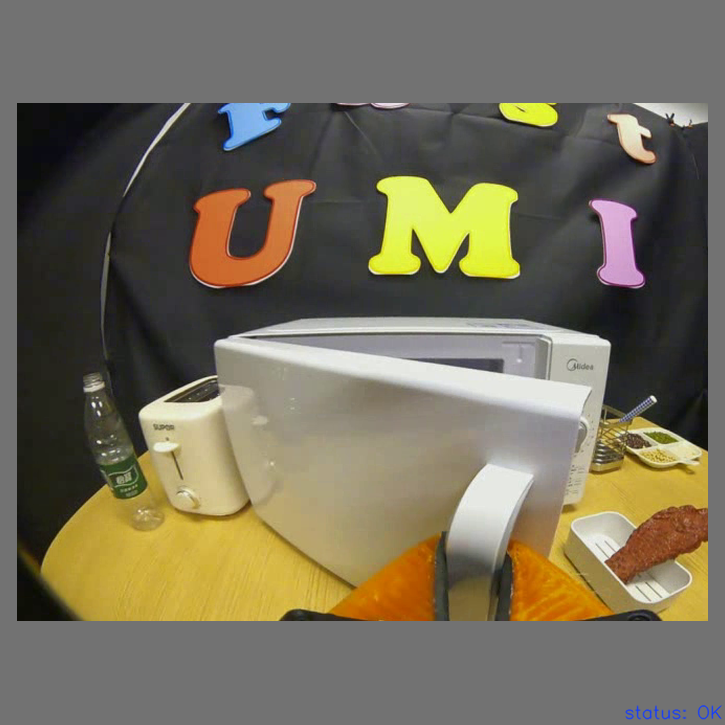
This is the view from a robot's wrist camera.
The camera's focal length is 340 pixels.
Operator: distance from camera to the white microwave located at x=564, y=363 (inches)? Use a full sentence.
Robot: In this image, the depth of the white microwave located at x=564, y=363 is roughly 10.4 in.
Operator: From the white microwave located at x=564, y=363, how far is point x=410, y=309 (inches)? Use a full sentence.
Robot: The 3D distance between the white microwave located at x=564, y=363 and point x=410, y=309 comes to 18.5 in.
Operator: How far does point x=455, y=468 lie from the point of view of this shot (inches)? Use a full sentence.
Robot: The distance from the camera to point x=455, y=468 is 5.1 in.
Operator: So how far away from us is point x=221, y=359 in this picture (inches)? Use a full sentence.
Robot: The distance between the camera and point x=221, y=359 comes out to 11.2 in.
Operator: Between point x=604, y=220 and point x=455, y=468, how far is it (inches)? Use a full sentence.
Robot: Between point x=455, y=468 and point x=604, y=220, the distance is 34.9 in.
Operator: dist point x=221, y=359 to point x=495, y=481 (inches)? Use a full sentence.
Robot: Measured point to point, point x=221, y=359 and point x=495, y=481 are 10.0 in apart.
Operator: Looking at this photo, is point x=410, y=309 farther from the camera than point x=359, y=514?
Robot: Yes
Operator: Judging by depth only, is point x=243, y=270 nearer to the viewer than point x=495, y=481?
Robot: No
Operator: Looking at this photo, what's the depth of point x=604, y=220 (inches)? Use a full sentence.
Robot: The picture puts point x=604, y=220 at a depth of 24.7 in.
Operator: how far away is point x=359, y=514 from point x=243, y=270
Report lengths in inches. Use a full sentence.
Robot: The estimated distance from point x=359, y=514 to point x=243, y=270 is 26.6 in.
